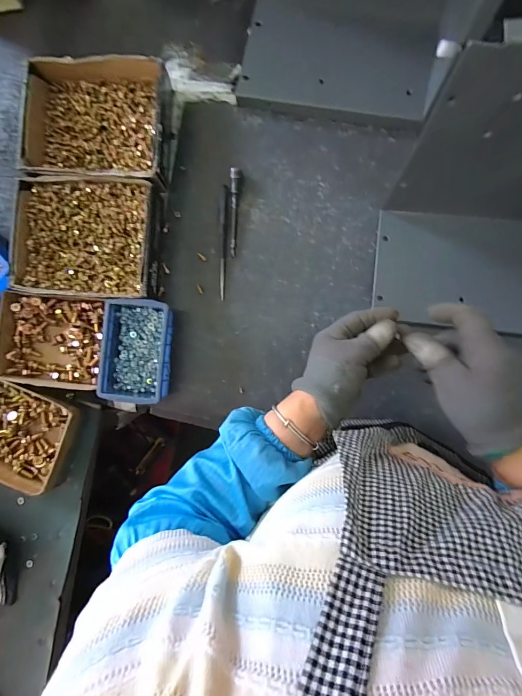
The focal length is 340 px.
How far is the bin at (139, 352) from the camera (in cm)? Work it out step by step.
Edges: (134, 299), (134, 405)
Actual size parallel to the image plane ~ 15.8 cm
Apparent size = 405 - 299 = 106 px
Depth = focal length * actual size / apparent size = 340 * 15.8 / 106 = 50.7 cm
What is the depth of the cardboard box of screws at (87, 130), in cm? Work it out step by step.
Edges: (21, 122), (172, 122)
Actual size parallel to the image plane ~ 22.9 cm
Apparent size = 172 - 21 = 151 px
Depth = focal length * actual size / apparent size = 340 * 22.9 / 151 = 51.6 cm
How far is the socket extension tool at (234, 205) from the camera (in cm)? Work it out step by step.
Edges: (235, 167), (235, 257)
Actual size parallel to the image plane ~ 13.7 cm
Apparent size = 257 - 167 = 90 px
Depth = focal length * actual size / apparent size = 340 * 13.7 / 90 = 51.8 cm
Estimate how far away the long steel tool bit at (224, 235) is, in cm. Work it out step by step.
Edges: (225, 184), (221, 301)
Actual size parallel to the image plane ~ 17.8 cm
Apparent size = sqrt((225 - 221)**2 + (301 - 184)**2) = 117 px
Depth = focal length * actual size / apparent size = 340 * 17.8 / 117 = 51.7 cm
